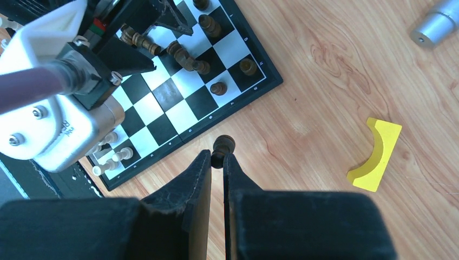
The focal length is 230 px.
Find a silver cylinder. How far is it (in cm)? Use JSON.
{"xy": [440, 23], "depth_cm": 21.1}
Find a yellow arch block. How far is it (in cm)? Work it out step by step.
Position in the image: (365, 176)
Endpoints: (361, 187), (385, 121)
Span in pixels = sqrt((385 - 361)^2 + (187 - 121)^2) = 70 px
Actual span ≈ 7.4 cm
Depth = focal length * actual span / span in pixels = 230 * 7.4 / 70 = 24.3 cm
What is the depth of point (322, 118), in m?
0.270
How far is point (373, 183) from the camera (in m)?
0.245
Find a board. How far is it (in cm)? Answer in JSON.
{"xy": [172, 108], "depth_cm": 29.0}
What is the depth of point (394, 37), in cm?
24.2
